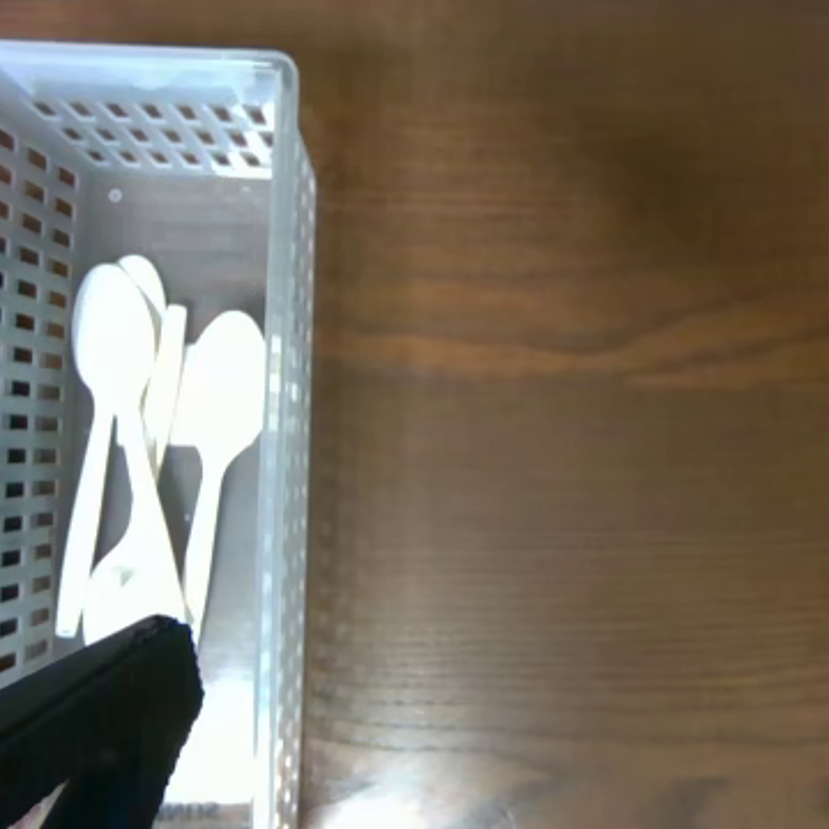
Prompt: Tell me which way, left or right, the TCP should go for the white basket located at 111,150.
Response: Left

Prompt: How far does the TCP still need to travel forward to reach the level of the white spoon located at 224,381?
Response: 23.5 cm

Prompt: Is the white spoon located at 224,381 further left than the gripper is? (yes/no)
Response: Yes

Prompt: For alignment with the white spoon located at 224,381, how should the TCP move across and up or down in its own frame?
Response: 13.6 cm left; 5.5 cm down

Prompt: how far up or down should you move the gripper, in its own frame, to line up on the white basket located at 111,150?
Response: 4.1 cm up

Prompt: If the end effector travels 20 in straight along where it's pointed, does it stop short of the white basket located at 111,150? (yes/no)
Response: No

